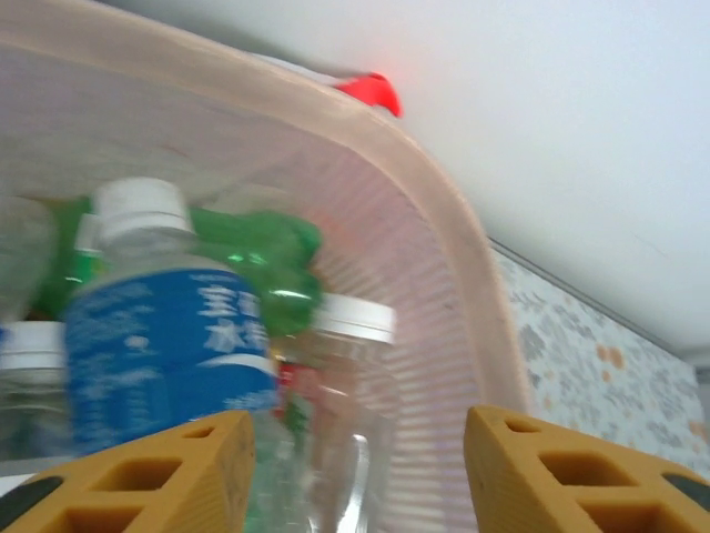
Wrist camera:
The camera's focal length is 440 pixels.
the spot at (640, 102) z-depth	48.2 cm
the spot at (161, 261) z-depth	14.3 cm
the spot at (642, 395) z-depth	73.7 cm
